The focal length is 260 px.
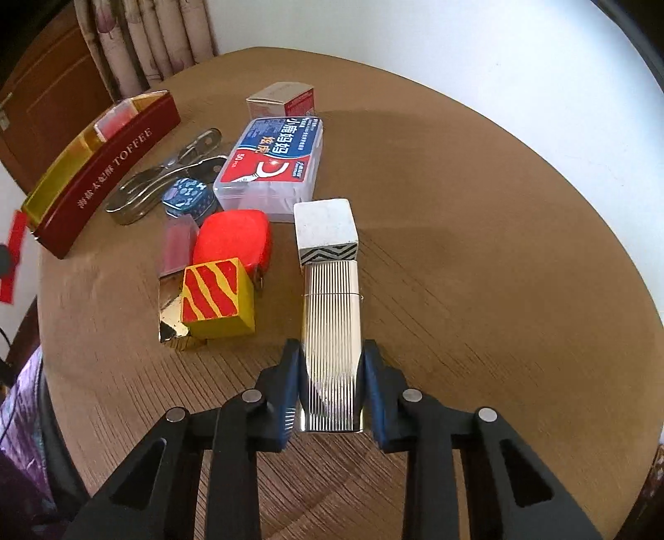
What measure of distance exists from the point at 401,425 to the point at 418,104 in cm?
32.0

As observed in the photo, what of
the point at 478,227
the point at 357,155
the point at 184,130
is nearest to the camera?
the point at 478,227

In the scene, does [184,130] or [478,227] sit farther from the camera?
[184,130]

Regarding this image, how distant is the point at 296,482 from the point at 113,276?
186mm

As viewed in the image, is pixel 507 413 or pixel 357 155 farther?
pixel 357 155

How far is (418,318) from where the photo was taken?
132 mm

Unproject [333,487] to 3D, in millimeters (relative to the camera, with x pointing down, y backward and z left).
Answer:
(100, -95, -3)

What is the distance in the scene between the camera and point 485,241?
15.3 cm

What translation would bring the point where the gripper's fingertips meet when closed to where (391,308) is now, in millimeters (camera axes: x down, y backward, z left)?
(-23, -6, -34)

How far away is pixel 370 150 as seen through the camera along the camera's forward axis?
192 mm

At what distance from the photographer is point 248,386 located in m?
0.12

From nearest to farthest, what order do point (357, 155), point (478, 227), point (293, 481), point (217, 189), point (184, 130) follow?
point (293, 481)
point (217, 189)
point (478, 227)
point (357, 155)
point (184, 130)

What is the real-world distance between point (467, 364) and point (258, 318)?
11.7cm

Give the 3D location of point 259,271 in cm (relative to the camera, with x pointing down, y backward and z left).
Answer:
(-0.6, -13.1, 3.5)

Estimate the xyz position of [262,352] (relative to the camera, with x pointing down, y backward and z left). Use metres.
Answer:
(0.036, -0.125, 0.033)

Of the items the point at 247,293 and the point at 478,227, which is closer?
the point at 247,293

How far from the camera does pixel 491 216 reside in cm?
16.3

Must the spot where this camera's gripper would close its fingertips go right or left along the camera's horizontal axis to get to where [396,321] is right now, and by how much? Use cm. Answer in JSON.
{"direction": "right", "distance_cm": 3.6}

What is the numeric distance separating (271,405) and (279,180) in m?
0.11

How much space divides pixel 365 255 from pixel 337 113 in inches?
6.84

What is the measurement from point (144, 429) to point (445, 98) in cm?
45.8

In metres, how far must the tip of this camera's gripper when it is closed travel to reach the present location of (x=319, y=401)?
0.03

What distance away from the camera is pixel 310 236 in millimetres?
121

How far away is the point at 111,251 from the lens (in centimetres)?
15.6

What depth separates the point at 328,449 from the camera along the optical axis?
0.10m

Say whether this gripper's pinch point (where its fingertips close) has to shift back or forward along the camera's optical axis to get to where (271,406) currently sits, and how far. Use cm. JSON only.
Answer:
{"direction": "back", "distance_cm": 5.4}

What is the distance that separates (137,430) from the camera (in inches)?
4.03
